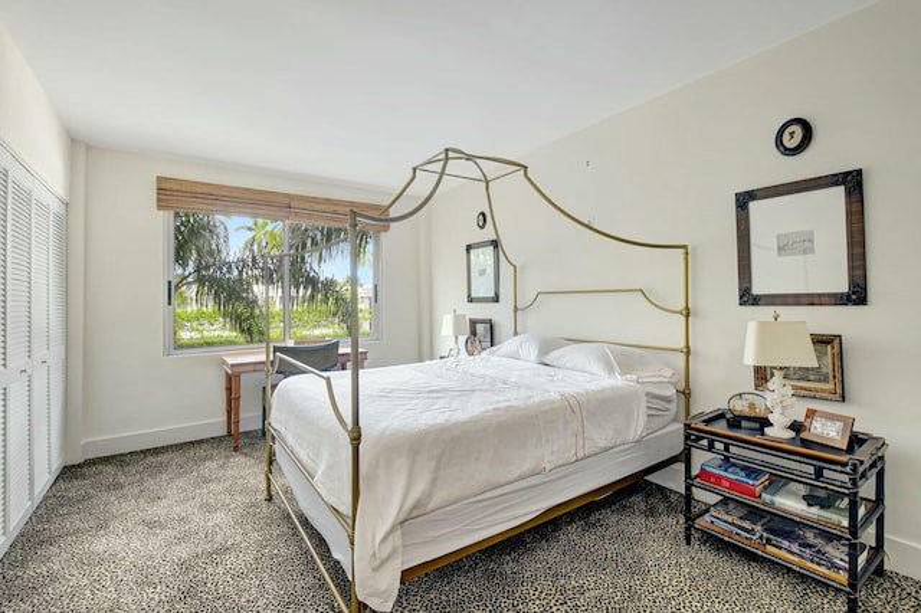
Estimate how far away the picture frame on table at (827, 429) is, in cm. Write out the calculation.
Opposite edges: (802, 422), (852, 433)
Actual size ~ 22.2 cm
Apparent size = sqrt((852 - 802)**2 + (433 - 422)**2) = 51 px
Focal length ~ 420 px
Distance from the camera = focal length * actual size / apparent size = 420 * 22.2 / 51 = 182.8 cm
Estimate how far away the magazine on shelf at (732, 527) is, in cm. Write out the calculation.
Opposite edges: (702, 518), (759, 528)
Actual size ~ 27.5 cm
Apparent size = sqrt((759 - 702)**2 + (528 - 518)**2) = 58 px
Distance from the camera = focal length * actual size / apparent size = 420 * 27.5 / 58 = 199.1 cm
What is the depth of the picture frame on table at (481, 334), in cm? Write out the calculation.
Opposite edges: (483, 318), (483, 349)
Actual size ~ 32.5 cm
Apparent size = 349 - 318 = 31 px
Distance from the camera = focal length * actual size / apparent size = 420 * 32.5 / 31 = 440.3 cm
